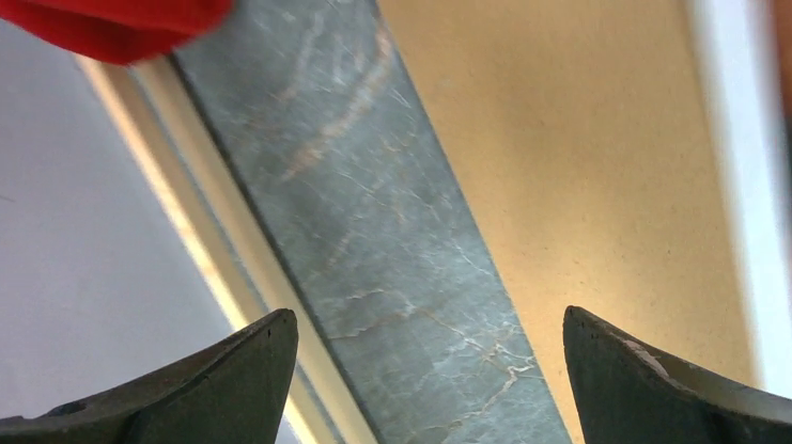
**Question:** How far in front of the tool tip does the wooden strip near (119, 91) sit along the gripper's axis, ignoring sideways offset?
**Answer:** Approx. 12.5 cm.

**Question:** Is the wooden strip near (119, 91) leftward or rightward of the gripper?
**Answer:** Left.

